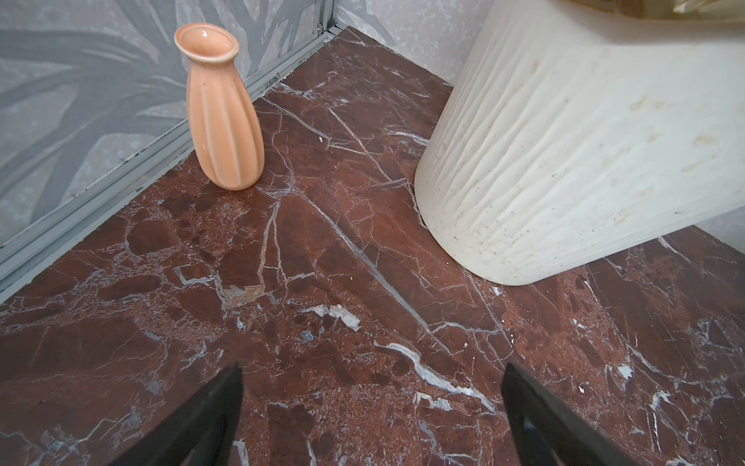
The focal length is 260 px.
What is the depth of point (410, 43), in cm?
51.3
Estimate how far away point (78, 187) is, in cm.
27.5
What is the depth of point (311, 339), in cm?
22.8
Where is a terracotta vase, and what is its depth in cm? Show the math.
Location: (223, 122)
Endpoints: (187, 113), (249, 98)
Size in pixels = √((249 - 187)² + (113 - 98)²) = 64 px
True size ≈ 4.8 cm
Depth = focal length · true size / size in pixels = 260 · 4.8 / 64 = 19.5 cm
